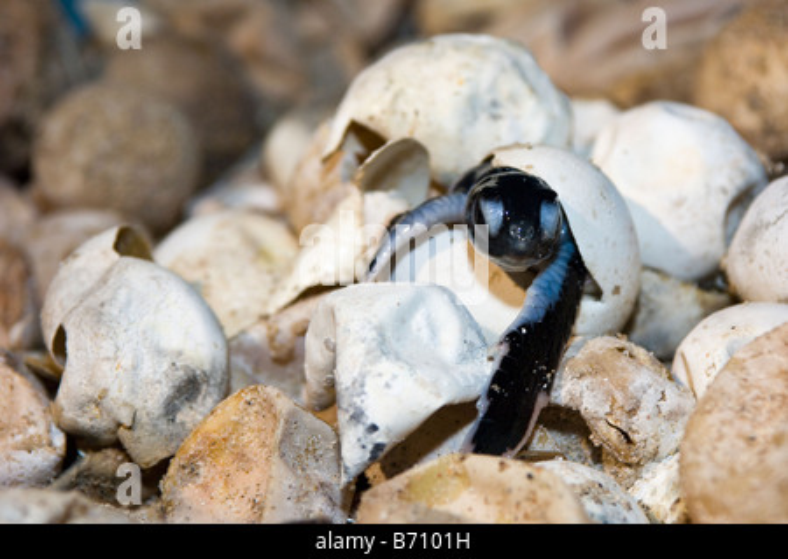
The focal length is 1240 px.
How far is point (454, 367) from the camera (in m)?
0.19
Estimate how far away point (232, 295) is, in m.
0.24
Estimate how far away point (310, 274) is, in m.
0.23
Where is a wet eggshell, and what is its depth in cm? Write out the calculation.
Location: (456, 100)
Edge pixels: (342, 100), (568, 100)
Size in the image = 568 - 342 = 226 px
Physical size ≈ 4.2 cm
Depth = focal length · physical size / size in the image = 1240 · 4.2 / 226 = 23.0 cm
